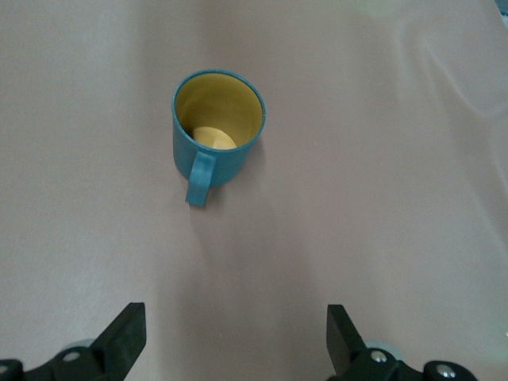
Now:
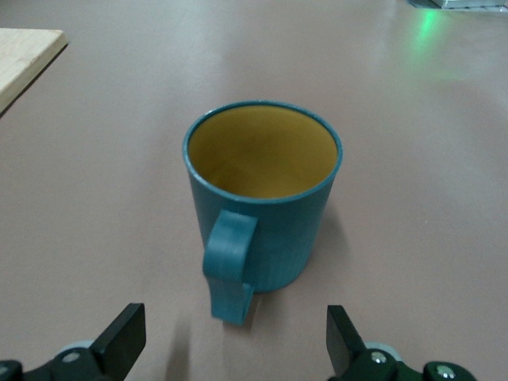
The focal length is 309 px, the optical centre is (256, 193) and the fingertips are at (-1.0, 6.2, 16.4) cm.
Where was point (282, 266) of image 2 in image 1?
[225, 174]
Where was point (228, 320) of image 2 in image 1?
[195, 203]
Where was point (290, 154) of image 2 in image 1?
[232, 103]
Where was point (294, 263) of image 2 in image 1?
[232, 172]
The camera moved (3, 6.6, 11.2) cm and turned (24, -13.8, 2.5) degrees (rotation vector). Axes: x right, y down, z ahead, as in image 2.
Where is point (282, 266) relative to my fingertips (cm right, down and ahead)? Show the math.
In image 1: (225, 174)
Lens distortion: small
With the camera's turn undone = (225, 174) rotated by (-24, 13.8, -2.5) degrees = (304, 309)
Shift in y = 309 − 266 = 43 px
Pixels from centre = 309 − 193 = 116 px
Depth = (focal length × move down − pixels from centre × move ahead) ÷ shift = (309 × 6.6 − 116 × 11.2) ÷ 43 = (2039.4 − 1299.2) ÷ 43 = 740.2 ÷ 43 = 17.2 cm
Right of the camera = (x − centre x) × depth ÷ focal length = (282 − 256) × 17.2 ÷ 309 = 1.4 cm
Down from the camera = (y − centre y) × depth ÷ focal length = (266 − 193) × 17.2 ÷ 309 = 4.1 cm
Offset = (right, down, depth) − fingertips = (1.4, 4.1, 17.2) − (-1.0, 6.2, 16.4) = (2.4, -2.1, 0.8) cm
Between the fingers? no
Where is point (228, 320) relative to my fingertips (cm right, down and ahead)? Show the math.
In image 1: (195, 203)
Lens distortion: small
With the camera's turn undone = (195, 203) rotated by (-24, 13.8, -2.5) degrees = (272, 343)
Shift in x = 272 − 228 = 44 px
Pixels from centre = 272 − 256 = 16 px
Depth = (focal length × move right − pixels from centre × move ahead) ÷ shift = (309 × 3 − 16 × 11.2) ÷ 44 = (927 − 179.2) ÷ 44 = 747.8 ÷ 44 = 17.0 cm
Right of the camera = (x − centre x) × depth ÷ focal length = (228 − 256) × 17.0 ÷ 309 = -1.5 cm
Down from the camera = (y − centre y) × depth ÷ focal length = (320 − 193) × 17.0 ÷ 309 = 7.0 cm
Offset = (right, down, depth) − fingertips = (-1.5, 7.0, 17.0) − (-1.0, 6.2, 16.4) = (-0.5, 0.8, 0.6) cm
Between the fingers? maybe
